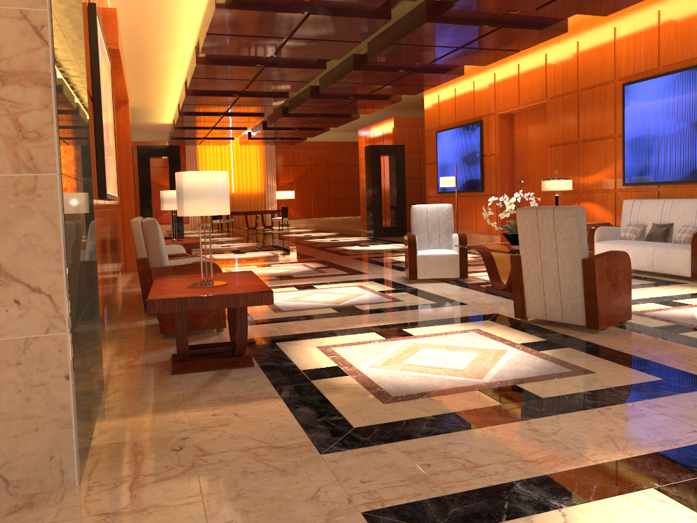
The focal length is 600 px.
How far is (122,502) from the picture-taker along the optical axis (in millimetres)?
2175

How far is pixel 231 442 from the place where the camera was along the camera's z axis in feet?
8.84

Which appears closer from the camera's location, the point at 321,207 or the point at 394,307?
the point at 394,307

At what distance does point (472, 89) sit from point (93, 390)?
11.1 m

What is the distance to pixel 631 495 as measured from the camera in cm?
211

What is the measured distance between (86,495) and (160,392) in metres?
1.21

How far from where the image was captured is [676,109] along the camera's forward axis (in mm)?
7749

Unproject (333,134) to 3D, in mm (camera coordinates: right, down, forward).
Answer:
(-676, -4746, 27840)

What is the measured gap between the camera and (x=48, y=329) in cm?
226

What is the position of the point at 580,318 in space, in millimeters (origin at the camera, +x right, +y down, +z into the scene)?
(1756, 613, 4570)

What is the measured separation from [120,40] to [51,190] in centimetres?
521

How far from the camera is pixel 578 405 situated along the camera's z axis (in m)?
3.02

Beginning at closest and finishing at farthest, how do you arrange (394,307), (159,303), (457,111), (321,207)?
(159,303) → (394,307) → (457,111) → (321,207)

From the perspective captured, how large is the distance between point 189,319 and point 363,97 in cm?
964

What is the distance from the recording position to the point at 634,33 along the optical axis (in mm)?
8415

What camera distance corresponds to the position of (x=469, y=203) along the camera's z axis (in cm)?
1296

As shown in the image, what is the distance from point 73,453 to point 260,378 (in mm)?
1436

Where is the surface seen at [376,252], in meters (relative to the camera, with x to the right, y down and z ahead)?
(0.55, 0.31, 11.80)

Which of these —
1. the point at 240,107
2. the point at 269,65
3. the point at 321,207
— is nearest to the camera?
the point at 269,65

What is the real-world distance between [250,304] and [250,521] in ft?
5.47

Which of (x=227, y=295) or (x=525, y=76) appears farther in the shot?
(x=525, y=76)

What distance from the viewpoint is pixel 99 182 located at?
4.55 metres

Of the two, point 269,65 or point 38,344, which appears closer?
point 38,344
